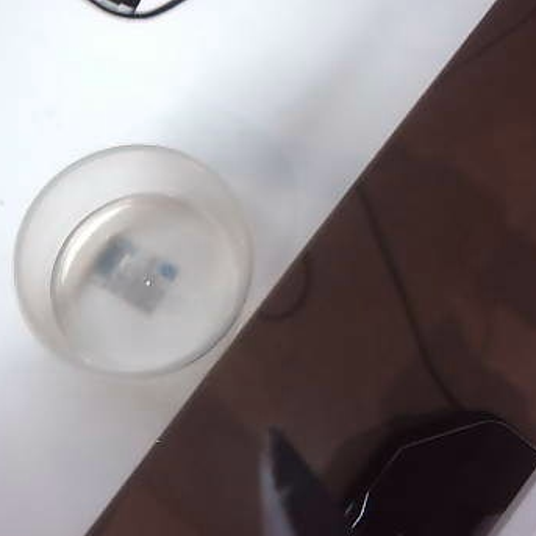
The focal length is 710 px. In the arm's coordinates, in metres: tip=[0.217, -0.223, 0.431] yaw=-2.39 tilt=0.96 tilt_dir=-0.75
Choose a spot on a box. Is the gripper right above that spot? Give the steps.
Box: at (133, 260)
Going straight down, the gripper lands at: (228, 518)
Error right in the picture ≈ -0.055 m
Error up in the picture ≈ 0.167 m
Picture right, in the arm's axes = (cos(yaw), sin(yaw)) = (cos(-2.39), sin(-2.39)) = (-0.731, -0.683)
Picture up, in the arm's axes = (-sin(yaw), cos(yaw)) = (0.683, -0.731)
Move = error right × picture right + error up × picture up = -0.055 × (-0.731, -0.683) + 0.167 × (0.683, -0.731) = (0.154, -0.085) m
New position = tip + move = (0.217, -0.223) + (0.154, -0.085) = (0.371, -0.308) m
Distance to move = √(0.154² + (-0.085)²) = 0.176 m
Lined up (within 0.02 m)? 0.176 ≥ 0.02, so no
